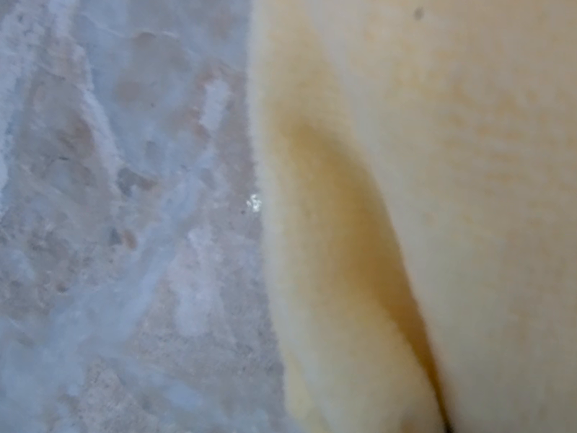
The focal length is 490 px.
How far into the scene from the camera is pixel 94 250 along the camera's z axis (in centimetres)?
14.0

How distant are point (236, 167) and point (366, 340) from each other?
4.7 cm

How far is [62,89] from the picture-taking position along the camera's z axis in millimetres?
126

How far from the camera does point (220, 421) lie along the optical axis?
0.461 feet

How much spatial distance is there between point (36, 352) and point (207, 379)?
0.199ft

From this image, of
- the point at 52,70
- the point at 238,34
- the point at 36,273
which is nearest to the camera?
the point at 238,34

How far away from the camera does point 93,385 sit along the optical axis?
162mm

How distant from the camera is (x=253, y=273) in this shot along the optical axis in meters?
0.116

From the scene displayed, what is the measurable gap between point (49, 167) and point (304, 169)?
0.266 feet

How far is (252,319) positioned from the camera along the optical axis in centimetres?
12.1

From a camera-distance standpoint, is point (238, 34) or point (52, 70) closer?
point (238, 34)

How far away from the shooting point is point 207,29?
10.0cm

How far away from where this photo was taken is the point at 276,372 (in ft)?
0.405

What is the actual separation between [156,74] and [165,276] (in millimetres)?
46

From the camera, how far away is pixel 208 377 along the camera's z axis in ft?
0.447

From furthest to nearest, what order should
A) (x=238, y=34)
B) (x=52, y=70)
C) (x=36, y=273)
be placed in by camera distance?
1. (x=36, y=273)
2. (x=52, y=70)
3. (x=238, y=34)

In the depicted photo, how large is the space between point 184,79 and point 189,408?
0.081 m

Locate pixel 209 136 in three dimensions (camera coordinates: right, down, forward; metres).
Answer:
(-0.015, -0.016, 0.109)

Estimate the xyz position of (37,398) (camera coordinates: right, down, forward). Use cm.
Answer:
(-7.1, 4.9, 17.9)

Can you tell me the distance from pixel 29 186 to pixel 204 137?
0.057 m

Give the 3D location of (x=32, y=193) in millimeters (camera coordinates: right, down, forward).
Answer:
(-61, -7, 145)
